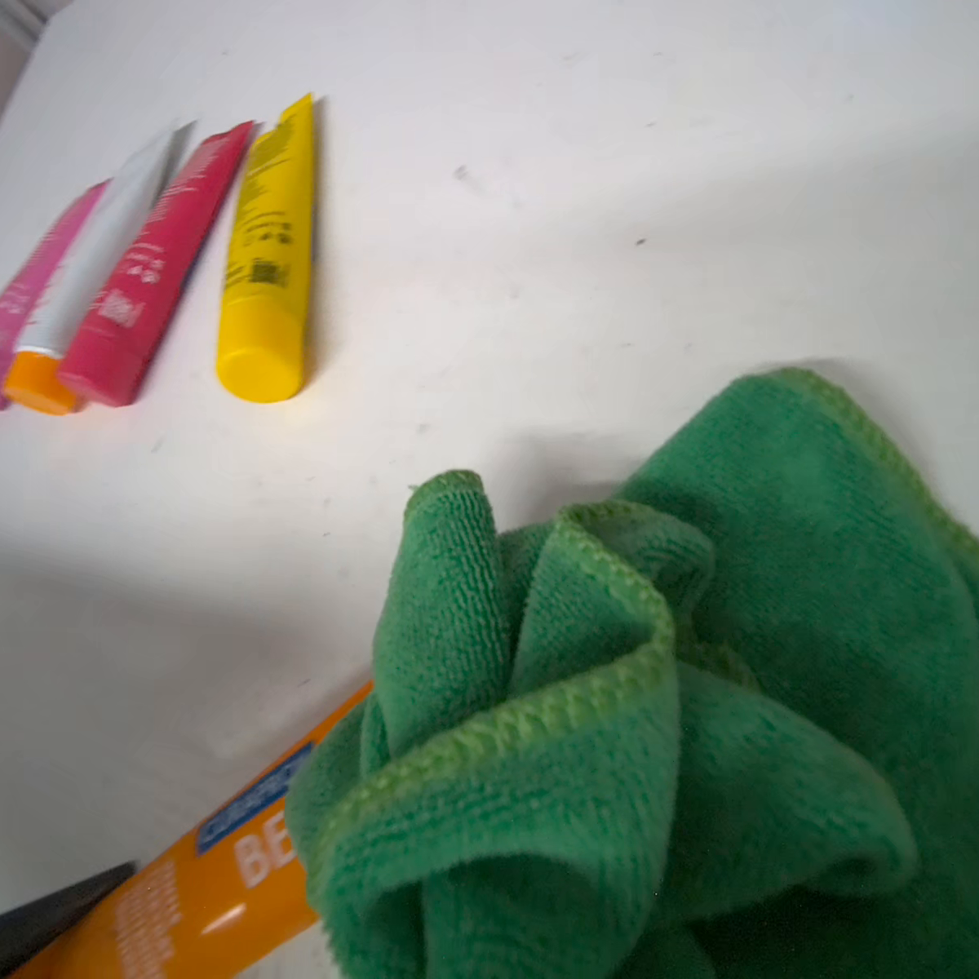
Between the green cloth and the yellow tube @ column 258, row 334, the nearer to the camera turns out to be the green cloth.
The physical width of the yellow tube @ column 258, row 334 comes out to 2.7 cm.
